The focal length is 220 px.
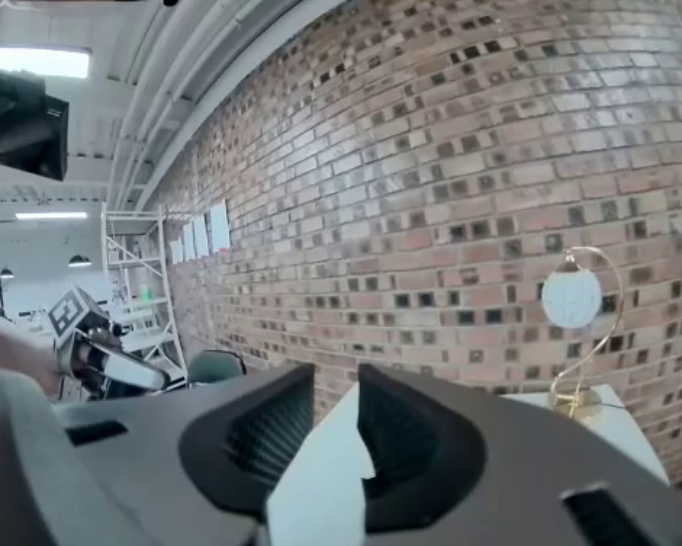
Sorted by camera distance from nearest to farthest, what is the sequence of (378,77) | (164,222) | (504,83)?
(504,83), (378,77), (164,222)

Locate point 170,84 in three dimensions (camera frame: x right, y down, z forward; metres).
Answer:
(-1.186, -1.287, 0.943)

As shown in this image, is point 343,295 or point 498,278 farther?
point 343,295

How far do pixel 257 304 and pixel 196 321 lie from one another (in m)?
0.986

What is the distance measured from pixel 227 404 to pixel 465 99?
2.614ft

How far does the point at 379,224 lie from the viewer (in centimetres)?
68.8

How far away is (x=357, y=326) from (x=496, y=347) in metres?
0.458

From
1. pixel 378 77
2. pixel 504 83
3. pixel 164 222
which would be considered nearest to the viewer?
pixel 504 83

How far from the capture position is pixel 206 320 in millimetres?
1502

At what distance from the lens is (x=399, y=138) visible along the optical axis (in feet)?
1.983

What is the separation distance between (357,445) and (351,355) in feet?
1.198

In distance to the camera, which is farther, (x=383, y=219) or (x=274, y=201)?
(x=274, y=201)

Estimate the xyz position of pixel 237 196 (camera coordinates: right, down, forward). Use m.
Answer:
(-0.575, -0.417, 1.087)

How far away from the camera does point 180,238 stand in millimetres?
1635

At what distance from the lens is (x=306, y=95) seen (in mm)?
759

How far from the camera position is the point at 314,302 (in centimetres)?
88.3

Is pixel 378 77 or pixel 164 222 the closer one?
pixel 378 77

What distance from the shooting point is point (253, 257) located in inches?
41.92

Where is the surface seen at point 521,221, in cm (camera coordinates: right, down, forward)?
(47.7, -12.7, 47.1)

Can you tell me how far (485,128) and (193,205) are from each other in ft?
5.961

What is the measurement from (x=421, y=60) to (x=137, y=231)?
10.629ft

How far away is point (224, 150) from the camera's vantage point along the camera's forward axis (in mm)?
1131

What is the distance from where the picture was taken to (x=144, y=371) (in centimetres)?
19.8
